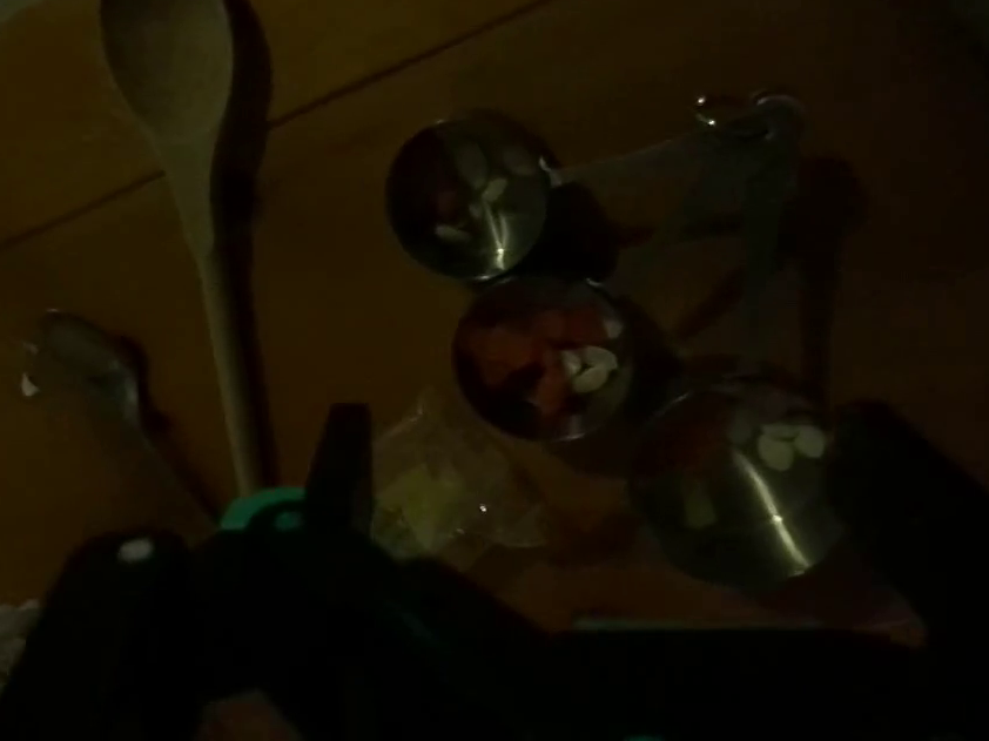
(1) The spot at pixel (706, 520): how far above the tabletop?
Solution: about 16 millimeters
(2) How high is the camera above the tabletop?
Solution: about 342 millimeters
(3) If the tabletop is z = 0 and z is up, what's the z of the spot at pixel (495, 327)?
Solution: about 28 millimeters
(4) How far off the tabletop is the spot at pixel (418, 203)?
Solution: about 18 millimeters
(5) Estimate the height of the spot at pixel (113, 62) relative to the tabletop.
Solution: about 15 millimeters
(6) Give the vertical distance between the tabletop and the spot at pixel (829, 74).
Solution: about 0 millimeters
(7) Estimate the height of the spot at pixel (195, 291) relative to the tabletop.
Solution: about 0 millimeters
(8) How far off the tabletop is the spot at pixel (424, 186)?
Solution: about 18 millimeters
